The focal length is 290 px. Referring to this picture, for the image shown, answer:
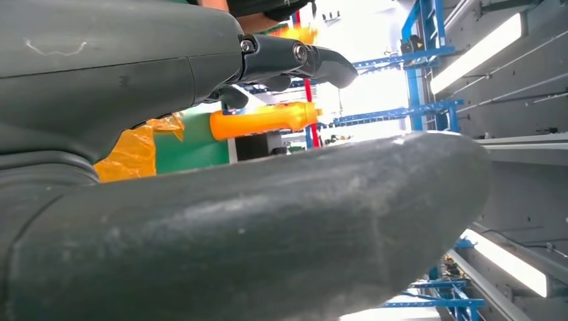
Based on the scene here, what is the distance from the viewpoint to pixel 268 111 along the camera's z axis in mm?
640

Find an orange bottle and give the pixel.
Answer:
(261, 120)
